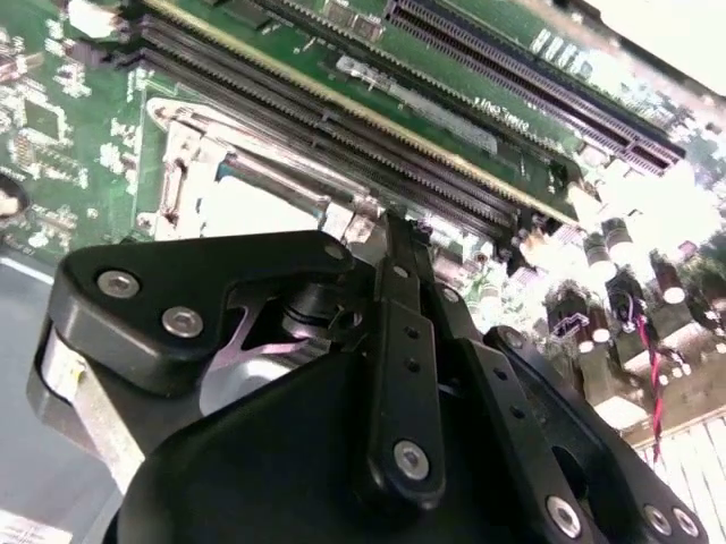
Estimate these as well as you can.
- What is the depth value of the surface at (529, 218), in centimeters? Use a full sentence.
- In this image, the depth of the surface at (529, 218) is roughly 14 cm.
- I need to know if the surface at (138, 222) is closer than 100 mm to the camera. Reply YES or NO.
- NO
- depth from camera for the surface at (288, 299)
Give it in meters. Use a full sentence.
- The depth of the surface at (288, 299) is 0.11 m.
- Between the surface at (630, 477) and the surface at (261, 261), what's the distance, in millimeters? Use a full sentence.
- Going straight from the surface at (630, 477) to the surface at (261, 261) covers 84 mm.
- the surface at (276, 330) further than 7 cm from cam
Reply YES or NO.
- YES
